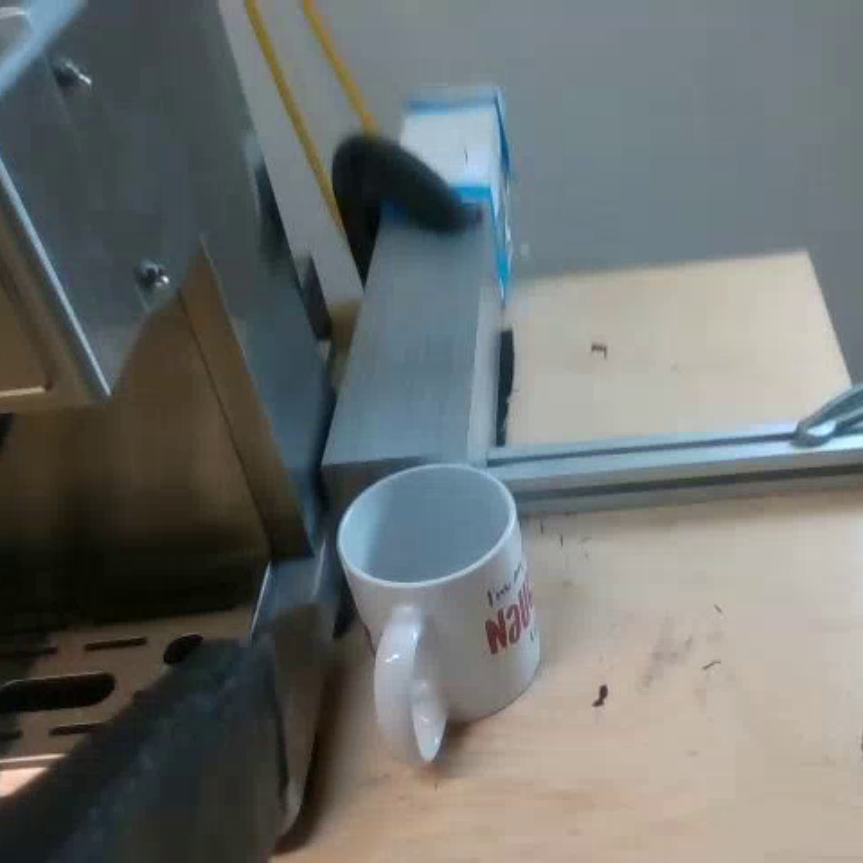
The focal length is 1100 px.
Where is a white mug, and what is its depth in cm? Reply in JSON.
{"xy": [441, 585], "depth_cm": 46.0}
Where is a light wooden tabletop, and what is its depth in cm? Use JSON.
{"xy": [714, 612], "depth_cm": 55.5}
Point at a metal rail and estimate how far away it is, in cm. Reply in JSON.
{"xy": [714, 459], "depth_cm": 60.3}
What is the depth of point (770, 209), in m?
1.227
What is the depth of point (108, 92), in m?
0.374
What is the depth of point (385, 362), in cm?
62.1
